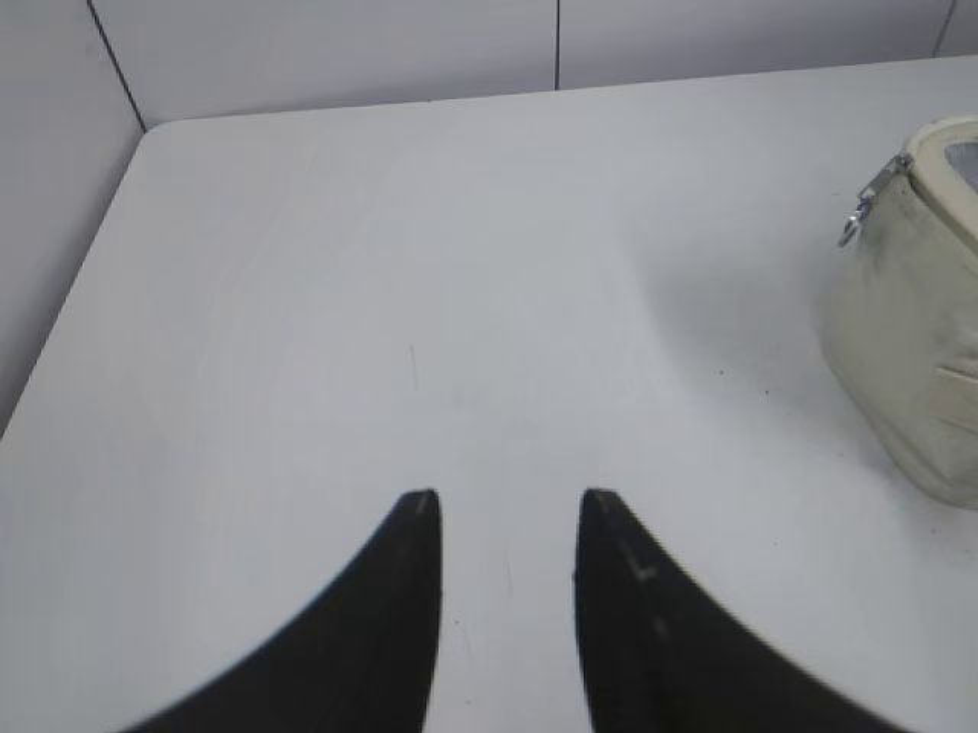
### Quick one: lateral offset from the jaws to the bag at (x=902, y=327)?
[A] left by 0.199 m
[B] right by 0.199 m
B

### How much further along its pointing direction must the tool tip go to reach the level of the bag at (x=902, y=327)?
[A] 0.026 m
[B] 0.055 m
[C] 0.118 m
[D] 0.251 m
D

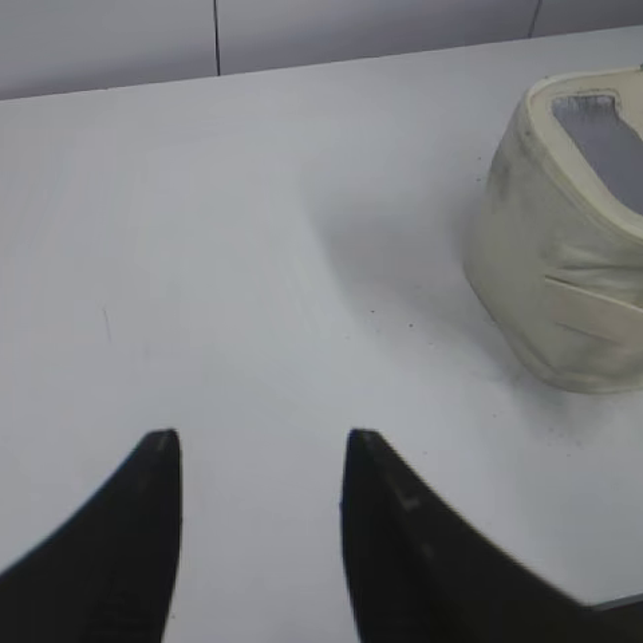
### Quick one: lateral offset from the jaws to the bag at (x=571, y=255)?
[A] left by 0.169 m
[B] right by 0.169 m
B

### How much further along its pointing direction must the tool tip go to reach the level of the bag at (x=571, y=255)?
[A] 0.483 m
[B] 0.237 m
B

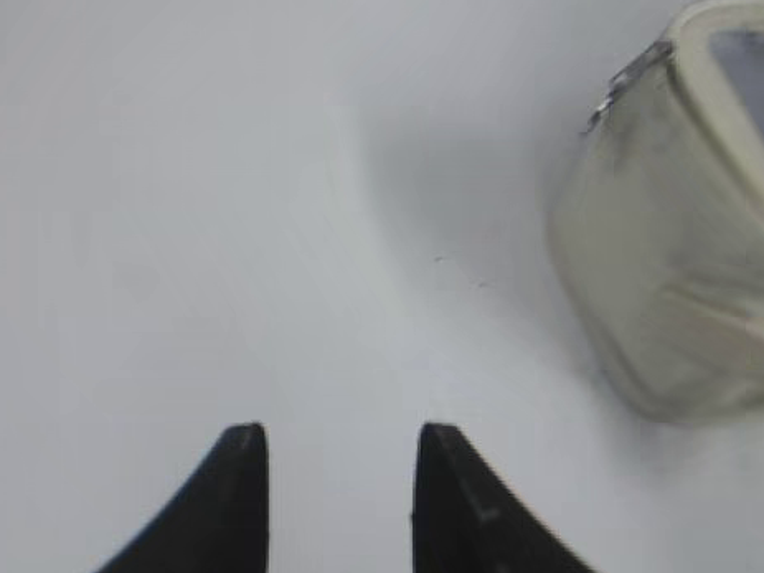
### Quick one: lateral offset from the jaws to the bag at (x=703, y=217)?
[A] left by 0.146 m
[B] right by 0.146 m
B

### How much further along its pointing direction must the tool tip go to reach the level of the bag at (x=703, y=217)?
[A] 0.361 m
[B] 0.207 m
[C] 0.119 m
B

